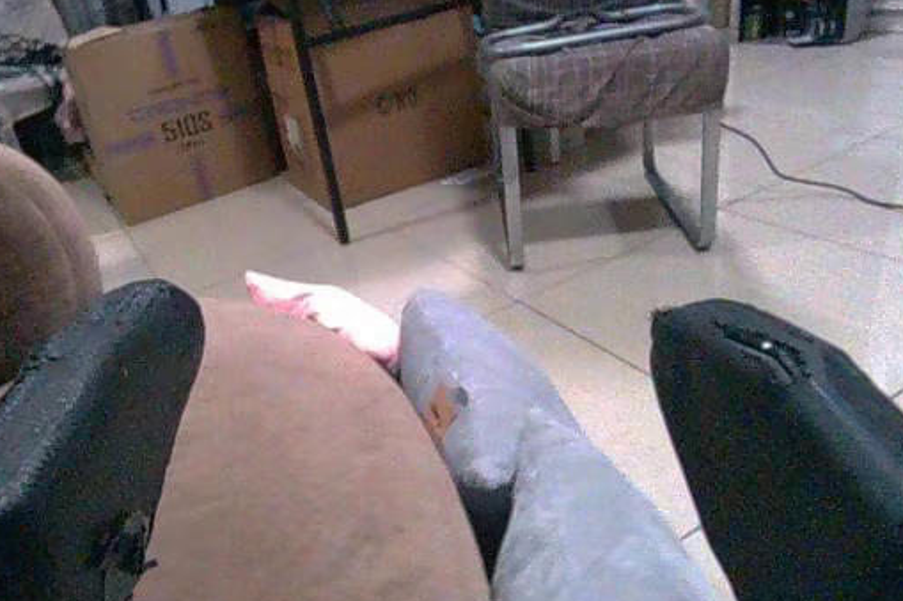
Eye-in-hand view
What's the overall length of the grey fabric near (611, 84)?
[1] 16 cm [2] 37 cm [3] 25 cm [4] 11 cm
2
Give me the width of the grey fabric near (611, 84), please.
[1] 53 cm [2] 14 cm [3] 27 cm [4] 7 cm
2
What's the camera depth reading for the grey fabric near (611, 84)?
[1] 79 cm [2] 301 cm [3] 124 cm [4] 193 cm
3
